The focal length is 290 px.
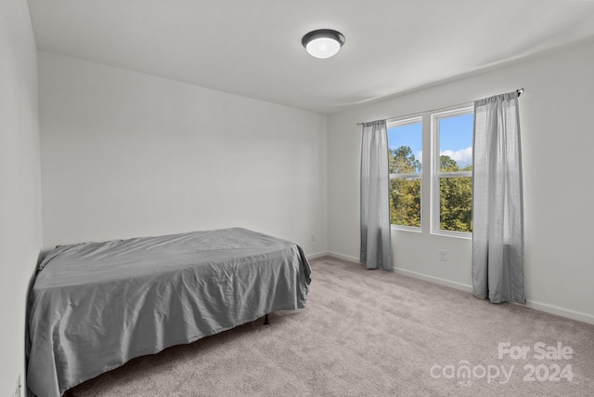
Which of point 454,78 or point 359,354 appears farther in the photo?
point 454,78

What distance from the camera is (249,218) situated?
407cm

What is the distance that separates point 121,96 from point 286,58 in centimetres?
176

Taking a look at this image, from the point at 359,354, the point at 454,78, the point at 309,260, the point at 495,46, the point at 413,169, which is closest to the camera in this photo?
the point at 359,354

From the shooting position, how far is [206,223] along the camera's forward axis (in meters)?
3.64

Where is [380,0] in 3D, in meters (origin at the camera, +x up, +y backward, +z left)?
(1.30, -1.90, -0.55)

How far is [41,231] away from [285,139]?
305 cm

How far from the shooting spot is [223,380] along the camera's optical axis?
6.11ft

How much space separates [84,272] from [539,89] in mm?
4114

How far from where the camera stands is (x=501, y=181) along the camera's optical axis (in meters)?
2.95

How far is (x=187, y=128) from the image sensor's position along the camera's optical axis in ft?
11.4

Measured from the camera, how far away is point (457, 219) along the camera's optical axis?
355 cm

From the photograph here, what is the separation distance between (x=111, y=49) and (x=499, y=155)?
3849 millimetres

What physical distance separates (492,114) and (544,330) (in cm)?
205

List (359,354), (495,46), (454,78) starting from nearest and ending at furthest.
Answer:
(359,354)
(495,46)
(454,78)

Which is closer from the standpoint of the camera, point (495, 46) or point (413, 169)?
point (495, 46)

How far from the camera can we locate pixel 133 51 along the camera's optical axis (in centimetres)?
261

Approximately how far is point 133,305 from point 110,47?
219cm

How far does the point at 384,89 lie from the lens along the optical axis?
3672 mm

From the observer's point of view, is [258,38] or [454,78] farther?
[454,78]

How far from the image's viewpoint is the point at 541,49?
2.59 m

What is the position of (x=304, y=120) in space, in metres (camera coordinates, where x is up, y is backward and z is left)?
(1.27, -4.70, -0.13)

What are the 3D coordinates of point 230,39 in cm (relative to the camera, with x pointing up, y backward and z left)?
(132, -240, 55)
